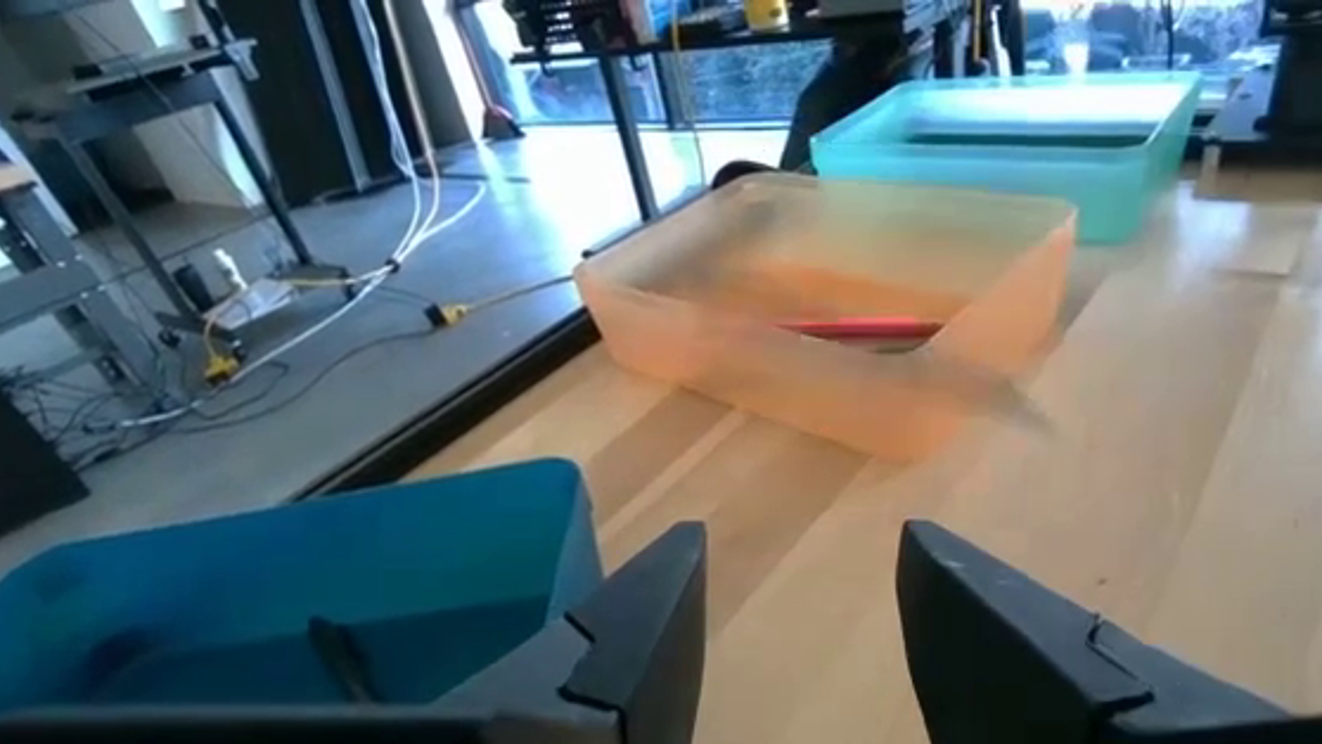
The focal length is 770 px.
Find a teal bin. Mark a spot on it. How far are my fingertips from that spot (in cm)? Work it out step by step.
Where the fingertips would meet: pixel (803, 569), depth ≈ 11.0 cm
Teal bin: pixel (1053, 129), depth ≈ 65.5 cm
Ahead = object depth - fingertip depth = 65.5 - 11.0 = 54.5 cm
Right of the fingertips ≈ 26.5 cm
Down from the fingertips ≈ -28.1 cm
Total distance = sqrt(ahead^2 + right^2 + down^2) = sqrt(54.5^2 + 26.5^2 + (-28.1)^2) = 66.8 cm
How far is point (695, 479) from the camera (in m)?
0.403
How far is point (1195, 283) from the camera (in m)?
0.465
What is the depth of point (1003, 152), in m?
0.548
